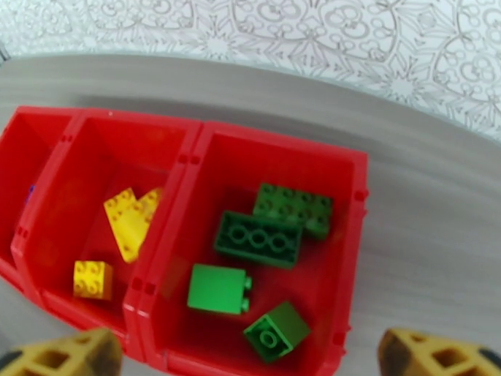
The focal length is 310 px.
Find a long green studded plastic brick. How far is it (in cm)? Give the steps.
Pixel: (309, 210)
Opposite edges: (257, 198), (330, 220)
Apparent span = sqrt((330 - 257)^2 + (220 - 198)^2) = 76 px
Real span: about 6.1 cm
Depth = focal length * real span / apparent span = 310 * 6.1 / 76 = 24.9 cm
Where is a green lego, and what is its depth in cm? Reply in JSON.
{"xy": [274, 335], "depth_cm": 20.0}
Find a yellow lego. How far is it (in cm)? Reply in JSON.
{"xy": [92, 275], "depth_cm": 22.9}
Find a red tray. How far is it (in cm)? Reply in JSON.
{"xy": [79, 156], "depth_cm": 23.6}
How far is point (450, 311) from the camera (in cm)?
21.9
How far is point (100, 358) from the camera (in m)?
0.075
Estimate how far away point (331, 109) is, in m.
0.316
